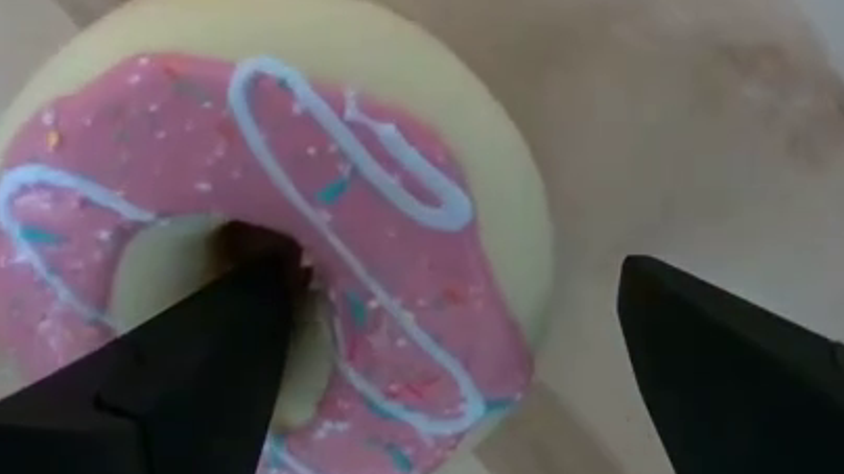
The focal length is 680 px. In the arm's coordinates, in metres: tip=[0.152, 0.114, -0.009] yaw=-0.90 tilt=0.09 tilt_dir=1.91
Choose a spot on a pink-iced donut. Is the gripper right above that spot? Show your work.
Pink-iced donut: at (372, 243)
Where the gripper would land: (458, 281)
Offset right in the image ≈ -0.011 m
Offset up in the image ≈ 0.017 m
Image right, in the arm's axes = (cos(yaw), sin(yaw)) = (cos(-0.90), sin(-0.90)) = (0.622, -0.783)
Image up, in the arm's axes = (-sin(yaw), cos(yaw)) = (0.783, 0.622)
Move = offset right * image right + offset up * image up = -0.011 * (0.622, -0.783) + 0.017 * (0.783, 0.622) = (0.006, 0.019) m
Goal = tip + move = (0.152, 0.114) + (0.006, 0.019) = (0.158, 0.133) m
Length of the move = sqrt(0.006^2 + 0.019^2) = 0.01992 m
Lined up (within 0.02 m)? 0.01992 < 0.02, so yes
